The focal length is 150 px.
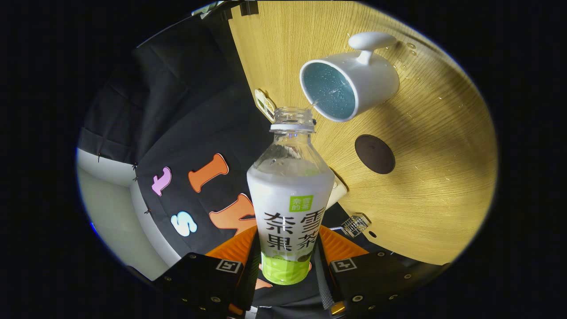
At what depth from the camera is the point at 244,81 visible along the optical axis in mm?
917

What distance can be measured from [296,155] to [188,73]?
1.20m

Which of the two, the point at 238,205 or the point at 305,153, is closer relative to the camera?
the point at 305,153

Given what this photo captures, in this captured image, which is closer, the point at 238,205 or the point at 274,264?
the point at 274,264

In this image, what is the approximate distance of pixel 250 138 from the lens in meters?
0.83

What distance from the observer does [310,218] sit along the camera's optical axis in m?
0.09

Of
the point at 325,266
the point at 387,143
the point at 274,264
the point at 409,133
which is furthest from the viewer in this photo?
the point at 387,143

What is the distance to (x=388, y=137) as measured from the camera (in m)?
0.21

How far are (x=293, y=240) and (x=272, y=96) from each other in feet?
1.70

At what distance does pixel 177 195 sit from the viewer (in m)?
0.78

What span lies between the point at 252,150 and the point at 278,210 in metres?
0.76

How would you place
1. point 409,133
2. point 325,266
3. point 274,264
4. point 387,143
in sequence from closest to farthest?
point 325,266 < point 274,264 < point 409,133 < point 387,143

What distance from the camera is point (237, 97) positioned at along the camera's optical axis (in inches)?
35.11

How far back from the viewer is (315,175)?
85mm

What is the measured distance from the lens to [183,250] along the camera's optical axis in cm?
70.3

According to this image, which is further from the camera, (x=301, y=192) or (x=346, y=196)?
(x=346, y=196)

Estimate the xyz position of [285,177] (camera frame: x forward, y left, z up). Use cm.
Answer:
(8.1, 0.1, -0.8)

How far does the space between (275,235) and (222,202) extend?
0.78m

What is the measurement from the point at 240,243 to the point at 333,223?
74.5cm

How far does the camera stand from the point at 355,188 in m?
0.44

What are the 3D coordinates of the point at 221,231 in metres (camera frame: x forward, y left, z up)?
(0.724, 0.395, -0.452)

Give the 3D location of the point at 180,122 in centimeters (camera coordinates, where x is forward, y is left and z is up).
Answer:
(87.8, 85.5, 39.6)

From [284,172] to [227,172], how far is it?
0.79 meters
